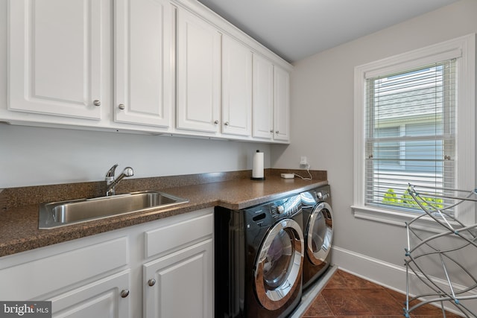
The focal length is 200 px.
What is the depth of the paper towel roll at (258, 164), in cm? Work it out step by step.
Opposite edges: (257, 149), (257, 180)
True size ~ 33.9 cm
Size in the image = 180 - 149 = 31 px
Depth = focal length * true size / size in the image = 200 * 33.9 / 31 = 218.7 cm
